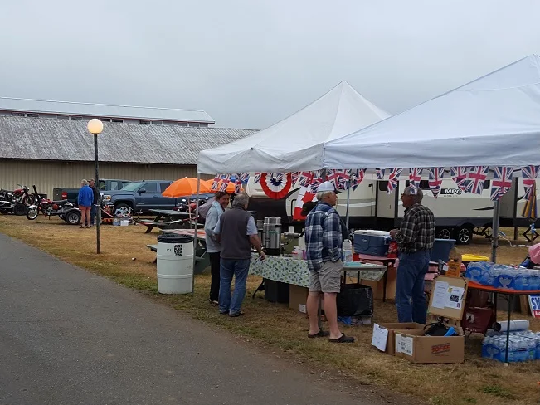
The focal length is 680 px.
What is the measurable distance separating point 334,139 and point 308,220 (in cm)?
256

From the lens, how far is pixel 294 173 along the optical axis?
37.0 feet

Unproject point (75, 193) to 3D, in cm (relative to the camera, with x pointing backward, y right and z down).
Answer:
(-2821, -830, -37)

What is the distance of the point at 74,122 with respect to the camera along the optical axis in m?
42.4

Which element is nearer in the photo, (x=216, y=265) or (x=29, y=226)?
(x=216, y=265)

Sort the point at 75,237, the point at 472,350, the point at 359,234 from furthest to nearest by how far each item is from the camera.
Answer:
the point at 75,237
the point at 359,234
the point at 472,350

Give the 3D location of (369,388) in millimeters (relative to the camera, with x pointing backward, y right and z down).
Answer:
(-6086, 871, 1646)

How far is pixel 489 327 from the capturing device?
7.74 m

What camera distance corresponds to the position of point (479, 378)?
21.4 feet

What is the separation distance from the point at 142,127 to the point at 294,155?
1358 inches

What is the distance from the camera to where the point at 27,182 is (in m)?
36.9

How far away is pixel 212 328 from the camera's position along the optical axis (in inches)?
323

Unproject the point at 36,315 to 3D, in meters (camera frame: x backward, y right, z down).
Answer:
(-8.37, -2.96, 1.44)

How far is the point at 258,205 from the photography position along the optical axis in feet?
69.1

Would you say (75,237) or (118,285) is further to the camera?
(75,237)

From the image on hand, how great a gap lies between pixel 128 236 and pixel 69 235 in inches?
73.6

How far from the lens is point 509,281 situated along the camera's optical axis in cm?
734

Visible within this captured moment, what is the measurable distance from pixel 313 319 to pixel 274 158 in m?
3.33

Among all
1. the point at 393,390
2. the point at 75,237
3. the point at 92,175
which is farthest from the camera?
the point at 92,175

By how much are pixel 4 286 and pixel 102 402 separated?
5.94 metres

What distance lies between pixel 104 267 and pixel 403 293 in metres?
7.08

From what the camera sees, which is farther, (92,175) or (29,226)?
(92,175)

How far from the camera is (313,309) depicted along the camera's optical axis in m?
7.84
